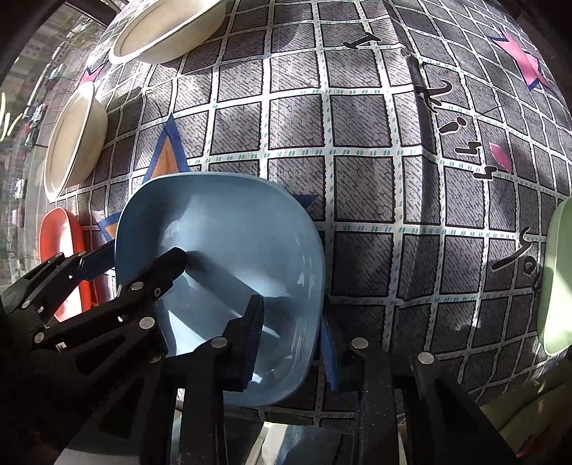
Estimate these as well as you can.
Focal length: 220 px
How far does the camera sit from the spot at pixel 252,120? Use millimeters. It's roughly 143mm from the lens.
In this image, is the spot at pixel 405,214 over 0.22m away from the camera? No
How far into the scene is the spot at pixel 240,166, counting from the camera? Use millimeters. 147mm or so.
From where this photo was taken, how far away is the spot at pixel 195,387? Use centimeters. 5.3cm, roughly.
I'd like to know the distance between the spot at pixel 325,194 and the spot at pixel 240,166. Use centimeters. 6.3cm
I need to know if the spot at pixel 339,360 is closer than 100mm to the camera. Yes
